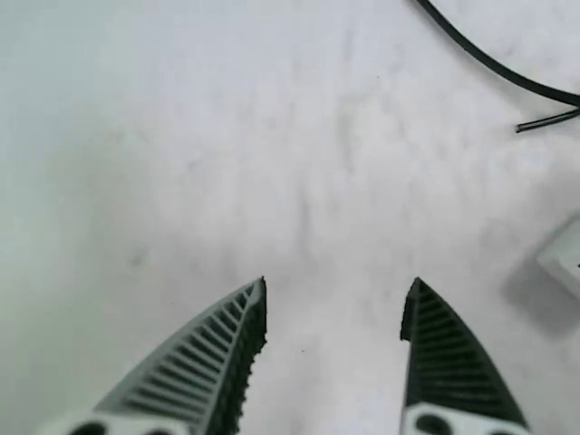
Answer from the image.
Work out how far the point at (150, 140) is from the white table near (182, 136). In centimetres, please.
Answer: approximately 1.5 centimetres
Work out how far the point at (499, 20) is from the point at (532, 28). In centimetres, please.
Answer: approximately 1.4 centimetres
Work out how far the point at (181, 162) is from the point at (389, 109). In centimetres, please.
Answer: approximately 9.5 centimetres
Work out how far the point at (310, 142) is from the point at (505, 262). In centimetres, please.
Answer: approximately 9.1 centimetres
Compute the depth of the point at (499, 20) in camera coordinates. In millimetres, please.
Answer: approximately 175 millimetres
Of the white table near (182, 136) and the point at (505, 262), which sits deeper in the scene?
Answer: the white table near (182, 136)
